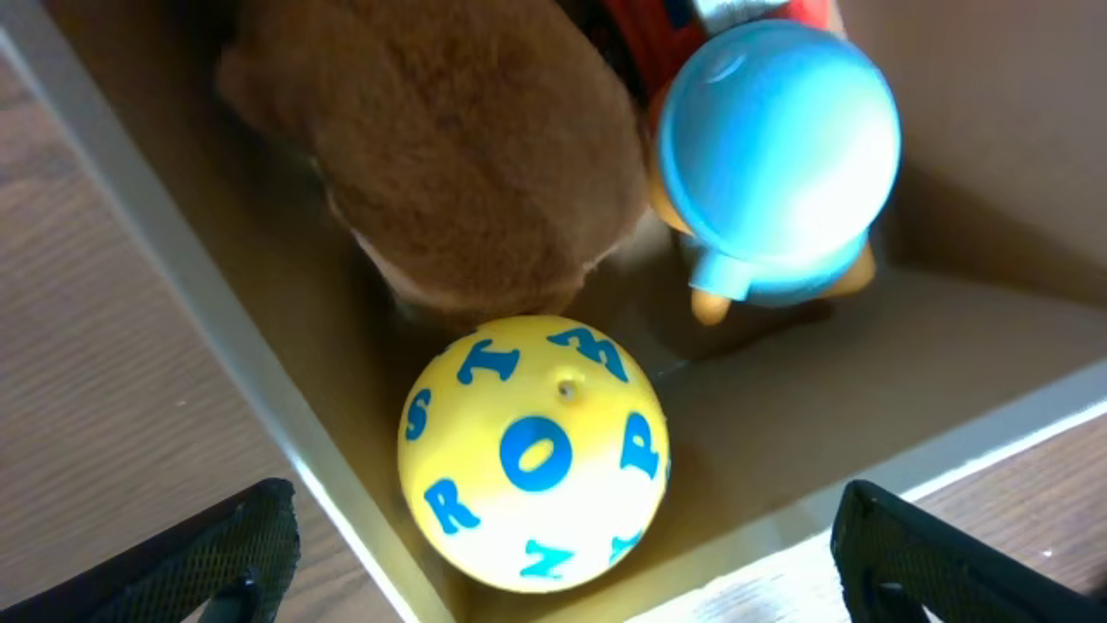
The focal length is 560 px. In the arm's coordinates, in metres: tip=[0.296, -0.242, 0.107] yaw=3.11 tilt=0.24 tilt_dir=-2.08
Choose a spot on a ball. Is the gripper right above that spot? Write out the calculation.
Ball: pixel (537, 464)
Spot straight below the gripper: (545, 473)
Error right in the picture ~ -0.002 m
Error up in the picture ~ 0.001 m
Picture right, in the arm's axes = (cos(yaw), sin(yaw)) = (cos(3.11), sin(3.11)) = (-1.000, 0.032)
Picture up, in the arm's axes = (-sin(yaw), cos(yaw)) = (-0.032, -1.000)
Move = error right * picture right + error up * picture up = -0.002 * (-1.000, 0.032) + 0.001 * (-0.032, -1.000) = (0.002, -0.001) m
New position = tip + move = (0.296, -0.242) + (0.002, -0.001) = (0.298, -0.243) m
Distance to move = sqrt(0.002**2 + (-0.001)**2) = 0.002 m
Lined up (within 0.02 m)? 0.002 < 0.02, so yes
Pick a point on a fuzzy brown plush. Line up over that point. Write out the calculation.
Fuzzy brown plush: pixel (455, 106)
Spot straight below the gripper: (545, 473)
Error right in the picture ~ -0.016 m
Error up in the picture ~ 0.069 m
Picture right, in the arm's axes = (cos(yaw), sin(yaw)) = (cos(3.11), sin(3.11)) = (-1.000, 0.032)
Picture up, in the arm's axes = (-sin(yaw), cos(yaw)) = (-0.032, -1.000)
Move = error right * picture right + error up * picture up = -0.016 * (-1.000, 0.032) + 0.069 * (-0.032, -1.000) = (0.014, -0.070) m
New position = tip + move = (0.296, -0.242) + (0.014, -0.070) = (0.310, -0.312) m
Distance to move = sqrt(0.014**2 + (-0.070)**2) = 0.071 m
Lined up before the move (within 0.02 m)? 0.071 >= 0.02, so no
